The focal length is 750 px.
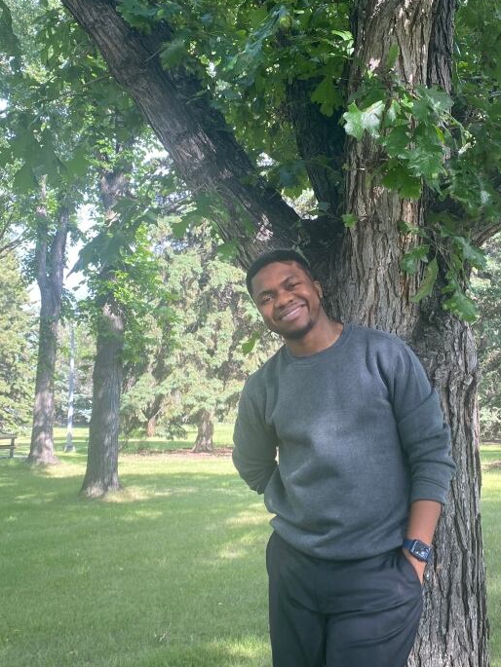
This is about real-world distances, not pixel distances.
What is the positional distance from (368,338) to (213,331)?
24279 mm

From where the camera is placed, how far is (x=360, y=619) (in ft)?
7.55

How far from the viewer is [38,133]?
4.19 m

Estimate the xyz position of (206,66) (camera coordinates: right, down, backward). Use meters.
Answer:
(-0.23, -1.36, -3.77)

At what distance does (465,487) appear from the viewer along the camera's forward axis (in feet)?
10.2

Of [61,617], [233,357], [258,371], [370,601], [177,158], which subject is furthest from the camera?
[233,357]

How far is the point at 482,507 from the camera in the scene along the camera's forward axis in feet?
38.6

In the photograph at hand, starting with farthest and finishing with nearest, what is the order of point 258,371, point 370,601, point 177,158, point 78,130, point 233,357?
point 233,357, point 78,130, point 177,158, point 258,371, point 370,601

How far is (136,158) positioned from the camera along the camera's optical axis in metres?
14.0

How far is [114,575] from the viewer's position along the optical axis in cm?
804

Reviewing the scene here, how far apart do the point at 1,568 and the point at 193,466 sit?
13.4 metres

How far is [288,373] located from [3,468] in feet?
65.2

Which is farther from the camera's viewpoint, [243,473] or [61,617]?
[61,617]

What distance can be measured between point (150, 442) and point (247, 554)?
23202mm

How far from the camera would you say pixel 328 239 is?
10.5 feet

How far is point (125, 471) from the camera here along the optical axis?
20.1m

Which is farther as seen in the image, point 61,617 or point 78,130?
point 61,617

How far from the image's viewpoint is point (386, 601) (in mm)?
2313

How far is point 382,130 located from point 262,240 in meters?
0.91

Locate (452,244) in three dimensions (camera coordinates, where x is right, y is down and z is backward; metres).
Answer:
(0.80, -0.35, -2.94)

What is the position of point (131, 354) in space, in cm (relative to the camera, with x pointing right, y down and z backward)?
(-217, 38, -1402)

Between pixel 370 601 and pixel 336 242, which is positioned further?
pixel 336 242

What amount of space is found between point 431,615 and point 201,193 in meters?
1.97
